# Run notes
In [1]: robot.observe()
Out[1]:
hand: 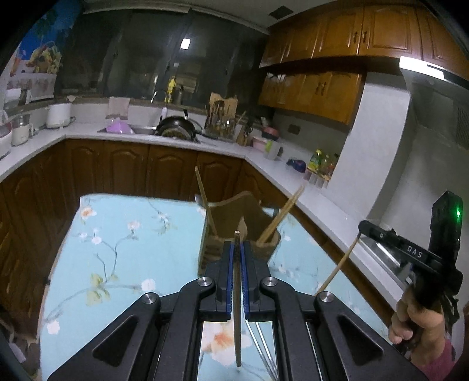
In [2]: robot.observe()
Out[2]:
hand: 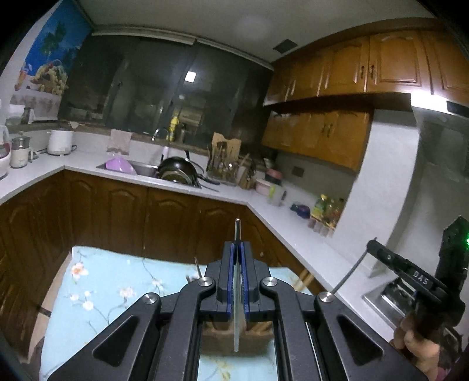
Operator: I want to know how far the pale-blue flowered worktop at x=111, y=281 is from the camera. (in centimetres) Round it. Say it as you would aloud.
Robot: thirty-five centimetres
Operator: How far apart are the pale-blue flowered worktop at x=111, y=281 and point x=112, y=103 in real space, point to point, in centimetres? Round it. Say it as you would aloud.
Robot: one hundred seventy-one centimetres
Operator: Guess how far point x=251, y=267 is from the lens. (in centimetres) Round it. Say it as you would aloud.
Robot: nine centimetres
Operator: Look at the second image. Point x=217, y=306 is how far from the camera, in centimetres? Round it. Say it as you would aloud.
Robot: seven centimetres
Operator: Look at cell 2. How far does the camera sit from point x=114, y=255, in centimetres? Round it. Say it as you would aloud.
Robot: forty-three centimetres
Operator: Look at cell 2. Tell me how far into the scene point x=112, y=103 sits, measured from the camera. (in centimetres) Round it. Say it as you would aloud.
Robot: one hundred thirty-two centimetres
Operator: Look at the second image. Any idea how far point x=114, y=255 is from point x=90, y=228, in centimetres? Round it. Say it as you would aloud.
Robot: eighty-one centimetres
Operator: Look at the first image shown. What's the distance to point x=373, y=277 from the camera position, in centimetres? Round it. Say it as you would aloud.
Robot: forty-three centimetres
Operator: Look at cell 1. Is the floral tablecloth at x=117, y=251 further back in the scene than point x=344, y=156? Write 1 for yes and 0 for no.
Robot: 0
